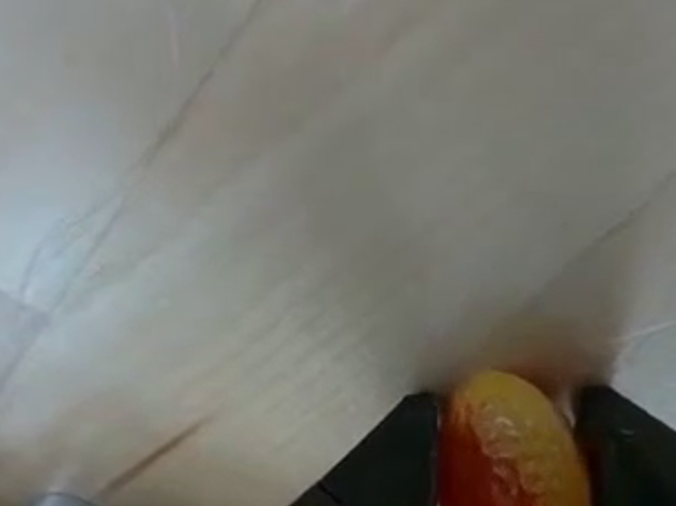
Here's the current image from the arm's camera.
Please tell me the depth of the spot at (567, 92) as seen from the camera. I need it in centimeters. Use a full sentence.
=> The estimated depth of the spot at (567, 92) from the camera is 8 cm.
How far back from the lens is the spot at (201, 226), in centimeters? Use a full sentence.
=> From the lens, the spot at (201, 226) is about 9 cm away.
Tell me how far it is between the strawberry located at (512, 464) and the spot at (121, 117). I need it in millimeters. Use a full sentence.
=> The direct distance between the strawberry located at (512, 464) and the spot at (121, 117) works out to 61 mm.
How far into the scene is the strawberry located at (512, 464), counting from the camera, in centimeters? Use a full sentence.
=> The strawberry located at (512, 464) is at a depth of 8 cm.
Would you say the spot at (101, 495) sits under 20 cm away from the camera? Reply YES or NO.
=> YES
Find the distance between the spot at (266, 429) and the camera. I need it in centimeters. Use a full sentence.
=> Relative to the camera, the spot at (266, 429) sits at a depth of 11 cm.
